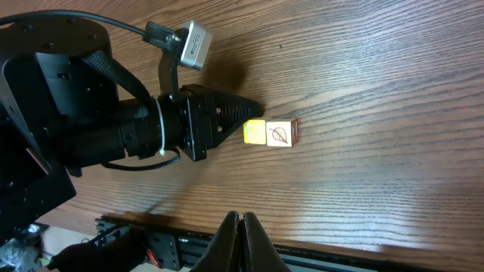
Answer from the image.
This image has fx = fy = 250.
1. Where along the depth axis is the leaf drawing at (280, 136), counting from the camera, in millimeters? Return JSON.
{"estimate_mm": 289}
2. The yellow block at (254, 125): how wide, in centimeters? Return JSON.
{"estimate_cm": 2.9}
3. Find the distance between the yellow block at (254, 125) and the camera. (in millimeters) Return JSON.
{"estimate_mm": 302}
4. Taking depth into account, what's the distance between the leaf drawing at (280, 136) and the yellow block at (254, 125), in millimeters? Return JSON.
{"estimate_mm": 35}
